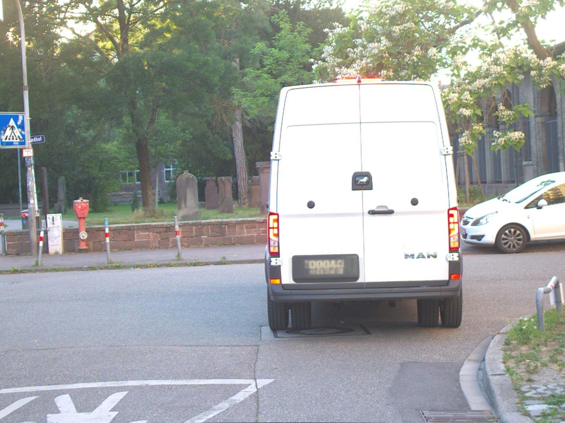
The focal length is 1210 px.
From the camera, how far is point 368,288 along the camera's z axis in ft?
38.5

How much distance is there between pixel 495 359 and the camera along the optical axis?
11001 millimetres

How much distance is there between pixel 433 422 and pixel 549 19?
61.1 feet

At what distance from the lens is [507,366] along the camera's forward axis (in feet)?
32.5

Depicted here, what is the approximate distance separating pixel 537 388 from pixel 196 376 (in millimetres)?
2895

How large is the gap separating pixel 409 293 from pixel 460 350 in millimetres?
728

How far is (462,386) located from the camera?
973cm

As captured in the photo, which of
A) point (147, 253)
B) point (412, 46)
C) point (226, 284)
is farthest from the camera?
point (147, 253)

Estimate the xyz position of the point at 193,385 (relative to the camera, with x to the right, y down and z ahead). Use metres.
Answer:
(-0.73, 1.42, 9.91)

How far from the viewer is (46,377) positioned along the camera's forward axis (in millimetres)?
10343

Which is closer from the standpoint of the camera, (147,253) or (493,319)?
(493,319)

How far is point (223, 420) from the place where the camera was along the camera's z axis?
8.39 metres

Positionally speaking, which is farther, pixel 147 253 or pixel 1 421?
pixel 147 253

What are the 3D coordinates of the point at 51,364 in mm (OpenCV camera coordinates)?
(-2153, 1417, 11284)

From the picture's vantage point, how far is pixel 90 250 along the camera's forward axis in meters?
28.4

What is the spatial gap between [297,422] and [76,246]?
2085cm

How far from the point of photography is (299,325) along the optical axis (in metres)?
13.2

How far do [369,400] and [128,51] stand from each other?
132ft

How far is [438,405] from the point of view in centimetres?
895

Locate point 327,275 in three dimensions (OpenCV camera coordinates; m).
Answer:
(0.43, 0.62, 11.76)

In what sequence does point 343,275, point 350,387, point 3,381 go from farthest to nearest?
1. point 343,275
2. point 3,381
3. point 350,387

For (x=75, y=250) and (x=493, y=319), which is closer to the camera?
(x=493, y=319)

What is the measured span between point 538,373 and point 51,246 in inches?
812
